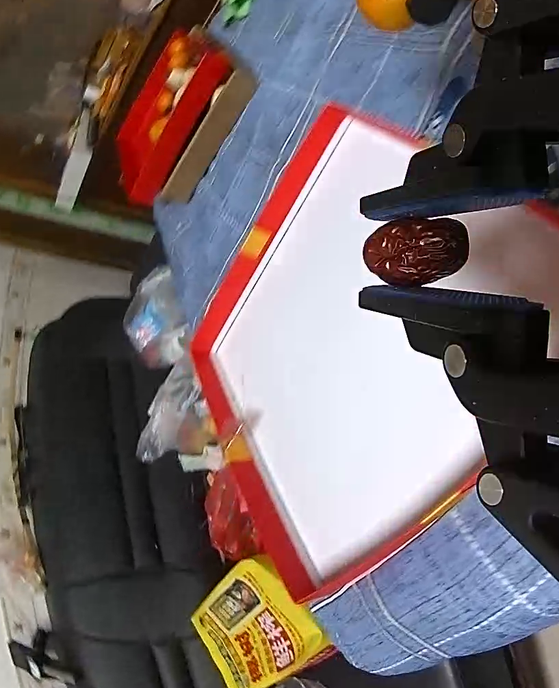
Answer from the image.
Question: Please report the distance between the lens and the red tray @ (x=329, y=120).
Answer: About 299 mm.

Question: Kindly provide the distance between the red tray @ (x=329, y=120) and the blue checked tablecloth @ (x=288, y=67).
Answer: My estimate is 153 mm.

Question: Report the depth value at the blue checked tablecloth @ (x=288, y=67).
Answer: Approximately 385 mm.

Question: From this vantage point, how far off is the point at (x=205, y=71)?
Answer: I'd say 437 mm.

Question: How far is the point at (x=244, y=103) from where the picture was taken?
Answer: About 453 mm.

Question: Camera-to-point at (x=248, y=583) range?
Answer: 658 mm, roughly.

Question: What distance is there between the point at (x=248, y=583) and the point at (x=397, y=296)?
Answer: 716 mm

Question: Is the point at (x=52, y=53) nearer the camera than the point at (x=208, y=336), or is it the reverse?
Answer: the point at (x=208, y=336)

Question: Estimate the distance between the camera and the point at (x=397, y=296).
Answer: Depth: 98 mm.

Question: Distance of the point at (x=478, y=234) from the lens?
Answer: Estimated at 210 mm.

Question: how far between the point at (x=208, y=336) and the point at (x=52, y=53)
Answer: Looks like 1102 mm.

